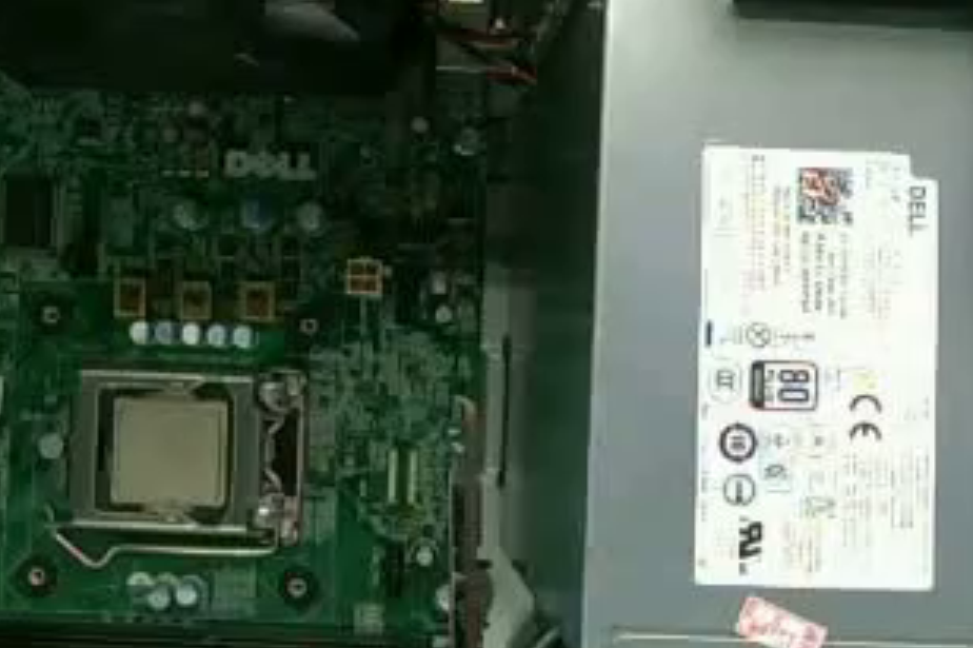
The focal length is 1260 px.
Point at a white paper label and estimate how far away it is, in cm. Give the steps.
Pixel: (816, 339)
Edge pixels: (813, 585), (821, 152)
Span in pixels = sqrt((821 - 813)^2 + (585 - 152)^2) = 433 px
Physical span ≈ 7.7 cm
Depth = focal length * physical span / span in pixels = 1260 * 7.7 / 433 = 22.4 cm
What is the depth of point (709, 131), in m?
0.224
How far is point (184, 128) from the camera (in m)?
0.365
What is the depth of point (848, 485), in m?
0.221
